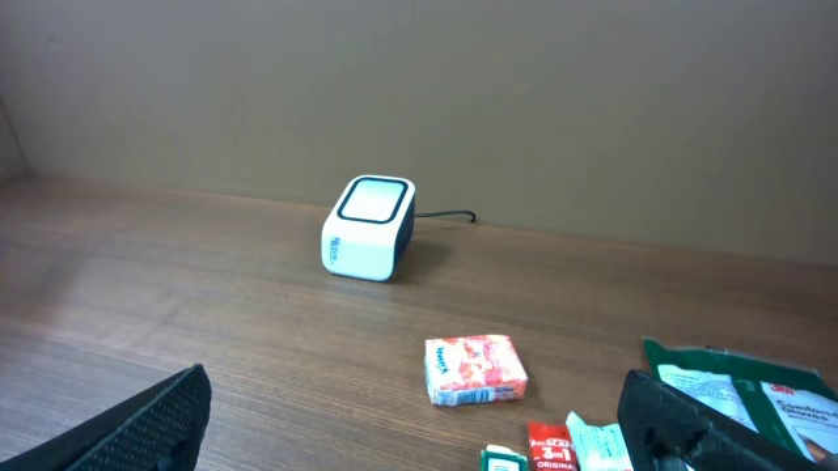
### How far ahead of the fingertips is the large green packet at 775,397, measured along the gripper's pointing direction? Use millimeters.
171

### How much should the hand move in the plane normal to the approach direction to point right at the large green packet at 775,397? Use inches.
right by 10.8 / down by 6.9

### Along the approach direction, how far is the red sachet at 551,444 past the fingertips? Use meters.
0.133

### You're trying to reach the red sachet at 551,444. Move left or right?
right

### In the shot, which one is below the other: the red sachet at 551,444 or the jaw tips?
the red sachet at 551,444

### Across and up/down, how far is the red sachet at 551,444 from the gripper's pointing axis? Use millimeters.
right by 93 / down by 180

